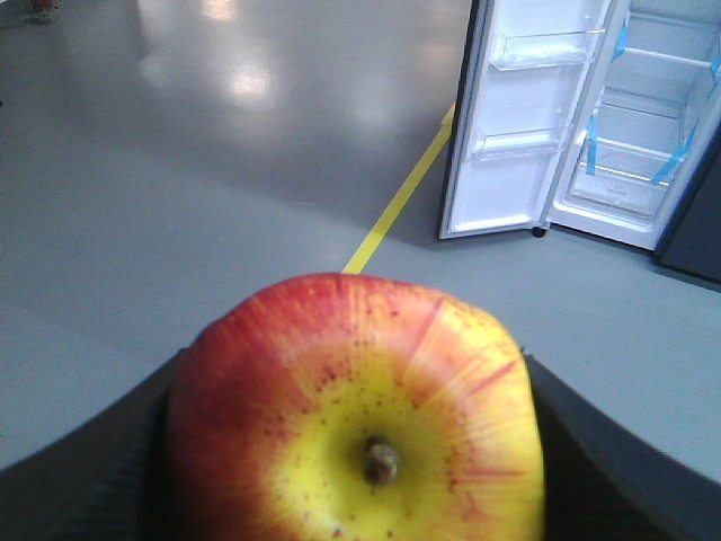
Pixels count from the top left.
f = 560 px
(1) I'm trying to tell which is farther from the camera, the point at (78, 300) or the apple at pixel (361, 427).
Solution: The point at (78, 300).
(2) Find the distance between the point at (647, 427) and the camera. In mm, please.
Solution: 1411 millimetres.
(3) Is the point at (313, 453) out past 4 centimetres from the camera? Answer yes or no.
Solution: Yes.
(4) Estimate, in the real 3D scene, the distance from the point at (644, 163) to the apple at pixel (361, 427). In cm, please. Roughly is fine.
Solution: 191 centimetres.
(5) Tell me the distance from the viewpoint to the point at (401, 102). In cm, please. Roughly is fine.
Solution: 264 centimetres.
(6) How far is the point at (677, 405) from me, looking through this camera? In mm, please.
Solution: 1459 millimetres.
